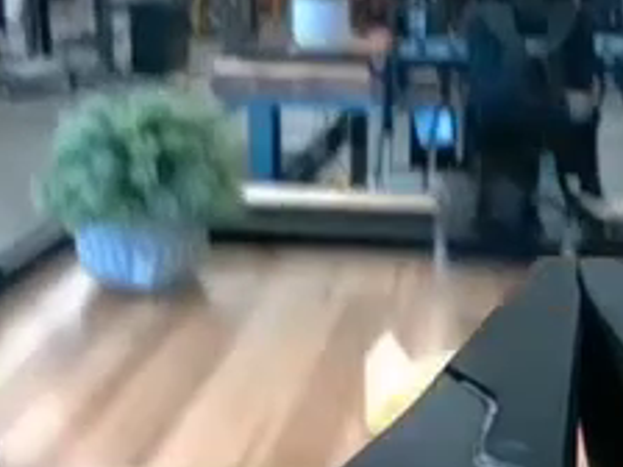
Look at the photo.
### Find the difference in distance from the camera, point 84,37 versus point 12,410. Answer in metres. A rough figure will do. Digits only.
4.96

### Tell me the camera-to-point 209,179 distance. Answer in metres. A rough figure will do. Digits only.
0.70

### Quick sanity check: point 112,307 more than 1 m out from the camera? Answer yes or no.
No

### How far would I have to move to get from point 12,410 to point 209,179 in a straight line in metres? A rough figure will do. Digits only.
0.21

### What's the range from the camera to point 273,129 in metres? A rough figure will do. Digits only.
1.96

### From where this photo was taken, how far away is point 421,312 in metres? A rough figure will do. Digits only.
0.68

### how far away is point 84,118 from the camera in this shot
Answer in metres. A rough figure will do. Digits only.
0.70

